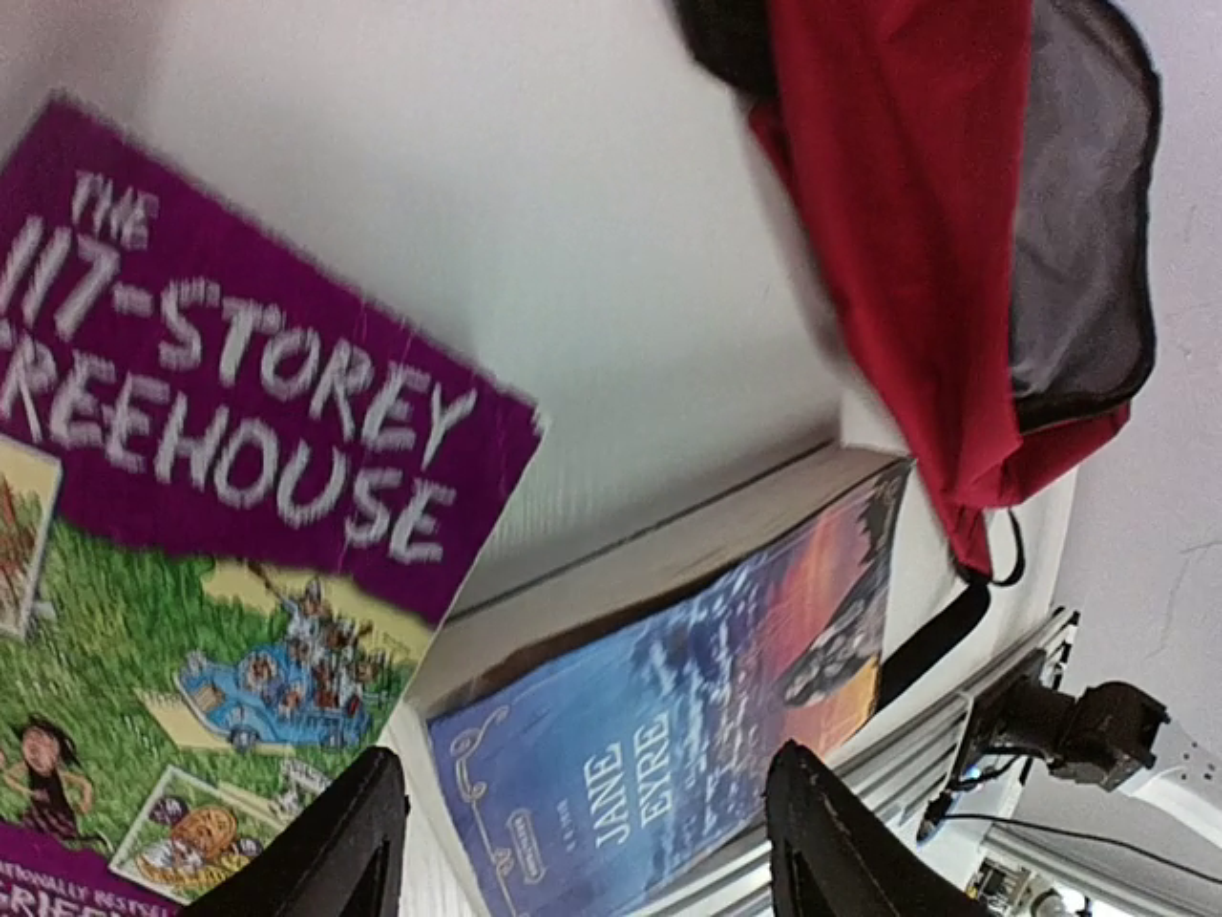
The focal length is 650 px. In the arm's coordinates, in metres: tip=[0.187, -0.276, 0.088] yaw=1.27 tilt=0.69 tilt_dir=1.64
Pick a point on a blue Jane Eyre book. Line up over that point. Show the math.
Blue Jane Eyre book: pixel (669, 746)
Spot straight below the gripper: (448, 644)
Gap right in the picture: about 0.070 m
Gap up in the picture: about -0.063 m
Picture right, in the arm's axes = (cos(yaw), sin(yaw)) = (cos(1.27), sin(1.27)) = (0.296, 0.955)
Picture up, in the arm's axes = (-sin(yaw), cos(yaw)) = (-0.955, 0.296)
Move = gap right * picture right + gap up * picture up = 0.070 * (0.296, 0.955) + (-0.063) * (-0.955, 0.296) = (0.081, 0.048) m
Target = tip + move = (0.187, -0.276) + (0.081, 0.048) = (0.268, -0.228) m
Length of the move = sqrt(0.081^2 + 0.048^2) = 0.094 m
Lined up to begin with (within 0.02 m)? 0.094 >= 0.02, so no
